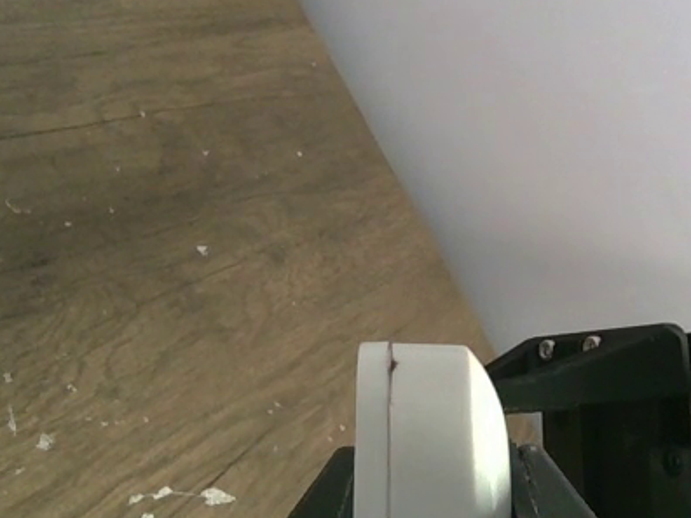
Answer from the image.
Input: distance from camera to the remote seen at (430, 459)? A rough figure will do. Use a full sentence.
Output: From where the picture was taken, the remote seen at (430, 459) is about 82 mm away.
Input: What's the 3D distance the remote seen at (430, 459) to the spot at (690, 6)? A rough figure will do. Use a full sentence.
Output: The remote seen at (430, 459) and the spot at (690, 6) are 684 mm apart.
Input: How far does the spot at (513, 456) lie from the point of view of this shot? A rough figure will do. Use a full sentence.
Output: The depth of the spot at (513, 456) is 89 mm.
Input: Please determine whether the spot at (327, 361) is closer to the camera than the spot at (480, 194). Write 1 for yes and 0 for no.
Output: 1
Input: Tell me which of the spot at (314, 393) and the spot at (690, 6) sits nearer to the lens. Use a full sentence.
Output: The spot at (314, 393) and the spot at (690, 6) differ in depth, and the closer of them is the spot at (314, 393).
